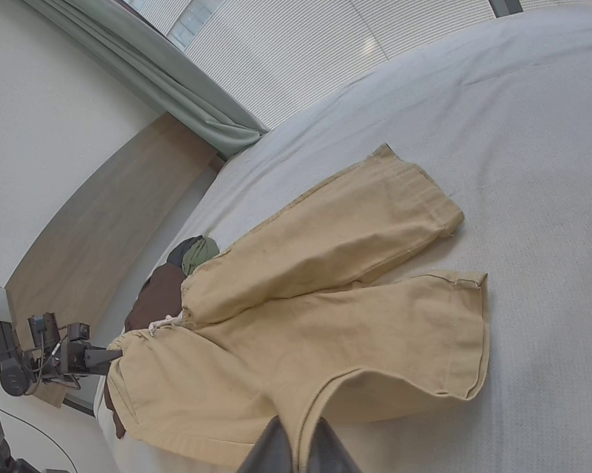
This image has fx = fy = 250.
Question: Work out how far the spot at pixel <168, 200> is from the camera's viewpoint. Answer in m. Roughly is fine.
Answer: 1.16 m

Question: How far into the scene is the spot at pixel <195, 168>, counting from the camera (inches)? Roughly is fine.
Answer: 52 in

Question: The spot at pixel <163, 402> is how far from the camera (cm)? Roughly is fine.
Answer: 21 cm

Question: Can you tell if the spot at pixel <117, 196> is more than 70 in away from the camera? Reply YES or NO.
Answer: NO

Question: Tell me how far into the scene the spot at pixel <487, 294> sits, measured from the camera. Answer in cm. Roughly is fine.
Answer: 15 cm

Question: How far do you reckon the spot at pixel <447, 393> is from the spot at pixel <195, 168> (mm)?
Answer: 1458 mm

